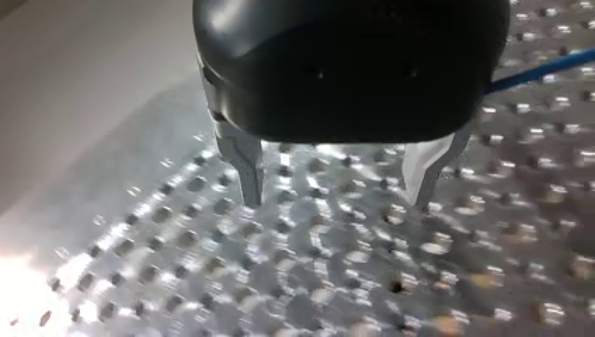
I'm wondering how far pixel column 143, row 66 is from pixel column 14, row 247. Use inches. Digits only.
4.8
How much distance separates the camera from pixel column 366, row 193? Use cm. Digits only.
17.4
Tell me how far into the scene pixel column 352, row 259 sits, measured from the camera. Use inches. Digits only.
6.3
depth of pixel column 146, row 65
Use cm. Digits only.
25.8
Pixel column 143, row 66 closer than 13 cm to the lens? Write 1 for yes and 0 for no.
0
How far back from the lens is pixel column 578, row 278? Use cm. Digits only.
13.9
